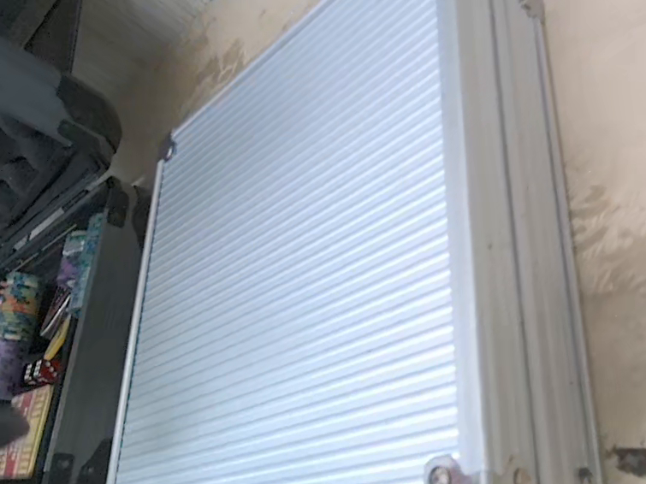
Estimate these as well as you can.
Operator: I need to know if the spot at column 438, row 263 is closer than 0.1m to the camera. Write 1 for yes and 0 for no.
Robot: 0
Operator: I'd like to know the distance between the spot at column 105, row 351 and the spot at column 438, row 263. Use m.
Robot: 0.303m.
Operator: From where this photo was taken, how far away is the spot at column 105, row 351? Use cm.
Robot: 40.7cm.
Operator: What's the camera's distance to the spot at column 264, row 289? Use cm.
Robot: 23.1cm.
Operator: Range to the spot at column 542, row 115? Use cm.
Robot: 21.0cm.
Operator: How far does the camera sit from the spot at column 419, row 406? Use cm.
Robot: 15.3cm.
